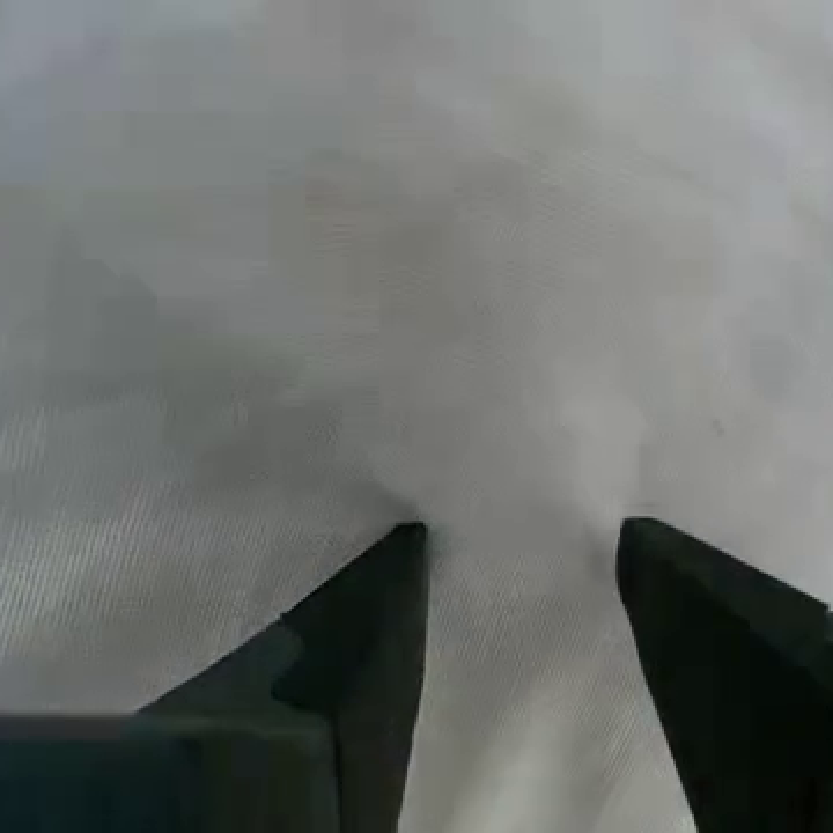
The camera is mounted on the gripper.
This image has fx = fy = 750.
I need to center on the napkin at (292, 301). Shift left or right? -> Left
